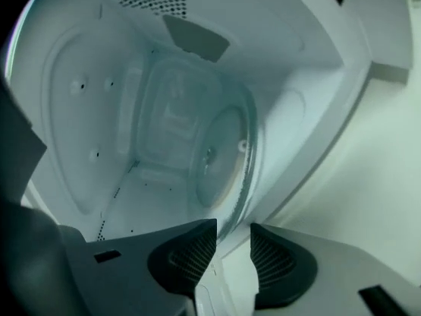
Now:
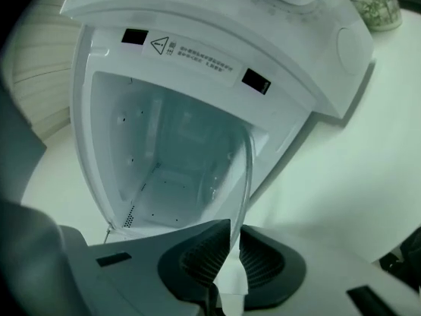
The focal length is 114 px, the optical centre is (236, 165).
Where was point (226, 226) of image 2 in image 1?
on the gripper
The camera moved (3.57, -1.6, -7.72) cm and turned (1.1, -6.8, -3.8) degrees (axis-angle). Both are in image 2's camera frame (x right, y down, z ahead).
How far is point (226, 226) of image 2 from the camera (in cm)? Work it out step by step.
In image 1: it moves with the camera, so can't triangulate
Depth ≈ 9.4 cm
